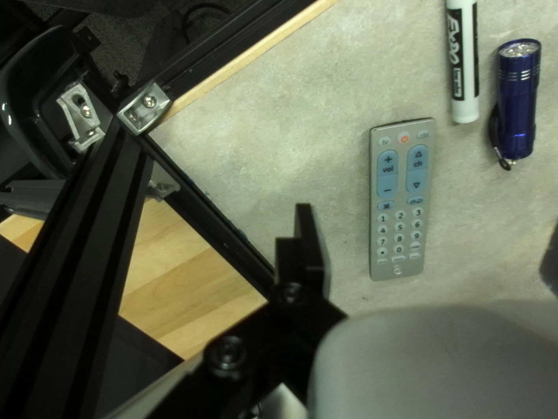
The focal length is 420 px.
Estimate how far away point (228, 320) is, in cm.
44.1
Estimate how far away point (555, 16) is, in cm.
28.4
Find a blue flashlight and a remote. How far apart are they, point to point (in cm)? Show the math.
Blue flashlight: pixel (512, 119), depth ≈ 30.6 cm
Remote: pixel (401, 141), depth ≈ 30.8 cm
Difference in the image plane ≈ 8.1 cm
Depth difference = 30.8 − 30.6 = 0.2 cm
Distance = √(difference in the image plane² + depth difference²) = √(8.1² + 0.2²) = 8.1 cm
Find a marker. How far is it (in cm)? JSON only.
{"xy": [459, 63], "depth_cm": 28.1}
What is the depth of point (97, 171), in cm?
23.2
